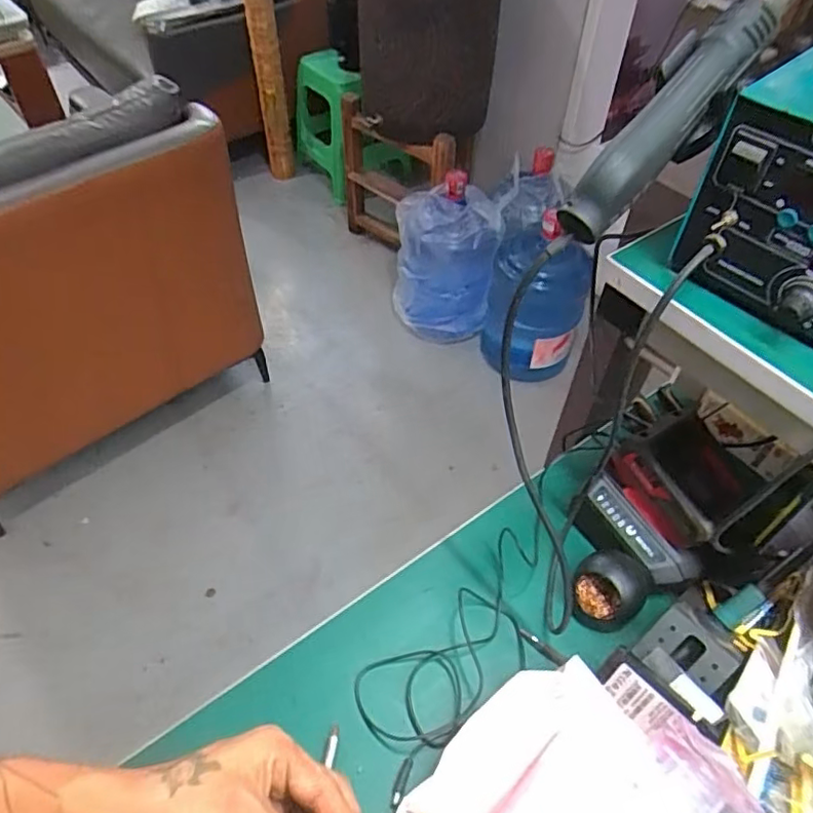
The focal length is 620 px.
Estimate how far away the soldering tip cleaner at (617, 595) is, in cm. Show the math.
Edges: (612, 549), (612, 631)
True span ≈ 8.1 cm
Span in pixels = 631 - 549 = 82 px
Depth = focal length * true span / span in pixels = 620 * 8.1 / 82 = 61.2 cm
